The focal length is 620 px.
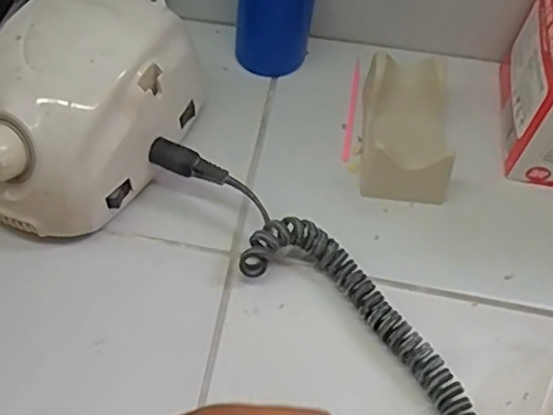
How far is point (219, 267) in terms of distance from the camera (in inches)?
13.31

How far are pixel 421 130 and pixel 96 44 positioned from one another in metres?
0.20

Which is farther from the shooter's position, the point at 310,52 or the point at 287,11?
the point at 310,52

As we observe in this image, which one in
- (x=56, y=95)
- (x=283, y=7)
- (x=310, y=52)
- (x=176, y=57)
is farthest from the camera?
(x=310, y=52)

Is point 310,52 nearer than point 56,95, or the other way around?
point 56,95

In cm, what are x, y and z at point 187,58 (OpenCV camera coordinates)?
(-5.2, -8.6, 35.5)

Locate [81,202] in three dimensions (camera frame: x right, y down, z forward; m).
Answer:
(-0.103, -0.002, 0.318)

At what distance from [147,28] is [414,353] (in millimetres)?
216

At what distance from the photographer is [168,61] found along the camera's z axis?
0.34m

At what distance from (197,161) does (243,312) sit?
0.09 m

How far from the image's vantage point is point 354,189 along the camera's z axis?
38.1cm

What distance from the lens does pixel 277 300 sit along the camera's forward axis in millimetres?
332

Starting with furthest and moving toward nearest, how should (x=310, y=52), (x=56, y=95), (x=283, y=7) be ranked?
(x=310, y=52)
(x=283, y=7)
(x=56, y=95)

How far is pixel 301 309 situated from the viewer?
330 mm

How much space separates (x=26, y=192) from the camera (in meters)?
0.31

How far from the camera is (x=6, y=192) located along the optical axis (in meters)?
0.30

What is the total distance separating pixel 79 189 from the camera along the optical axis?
1.029 feet

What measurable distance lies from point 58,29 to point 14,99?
1.85 inches

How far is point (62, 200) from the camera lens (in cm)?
31.3

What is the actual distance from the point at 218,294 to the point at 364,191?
11.1 cm

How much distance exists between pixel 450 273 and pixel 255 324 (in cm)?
11.3

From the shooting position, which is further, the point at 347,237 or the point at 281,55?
the point at 281,55

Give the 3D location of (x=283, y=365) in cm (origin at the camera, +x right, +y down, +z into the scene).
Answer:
(0.3, 7.8, 31.1)
